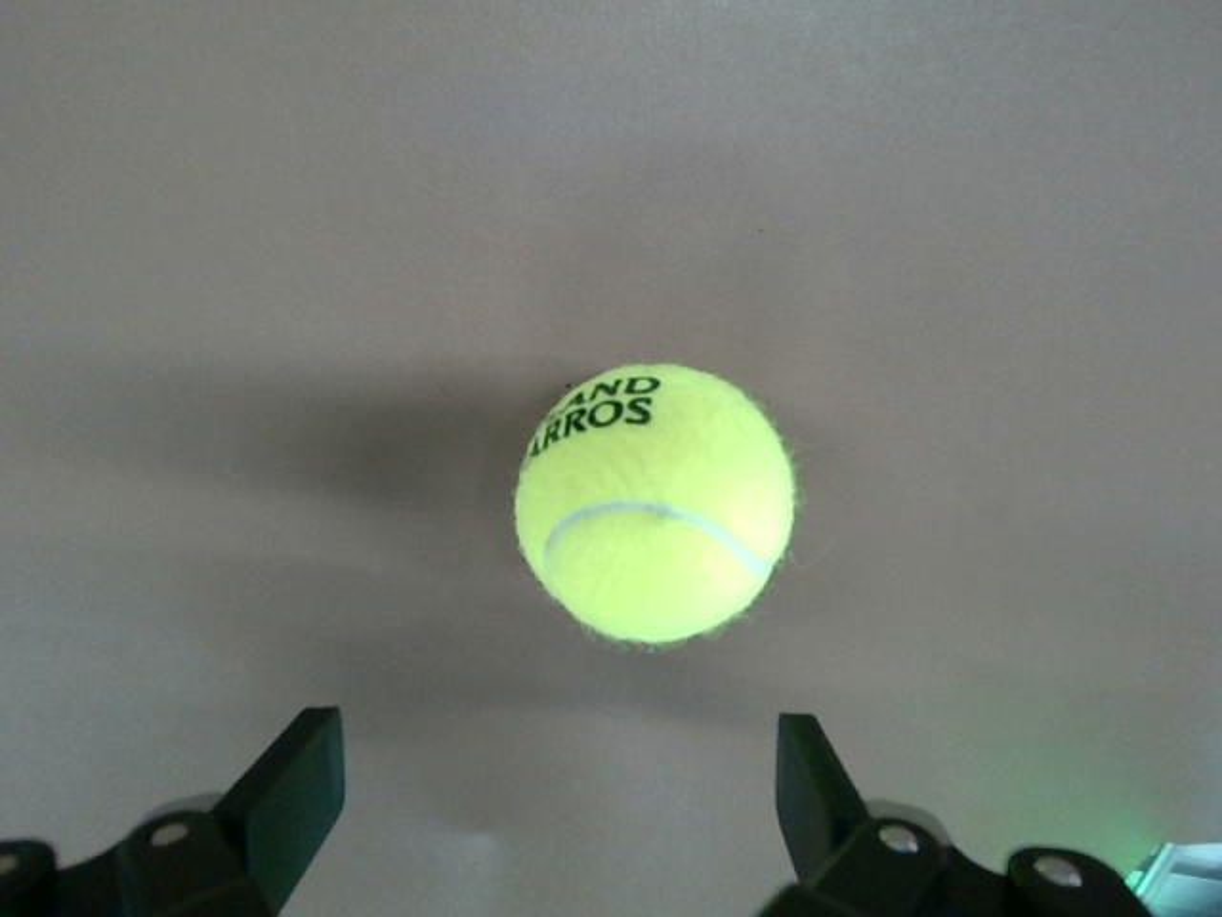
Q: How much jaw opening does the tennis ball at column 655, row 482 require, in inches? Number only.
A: 2.5
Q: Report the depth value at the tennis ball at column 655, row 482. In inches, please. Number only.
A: 6.0
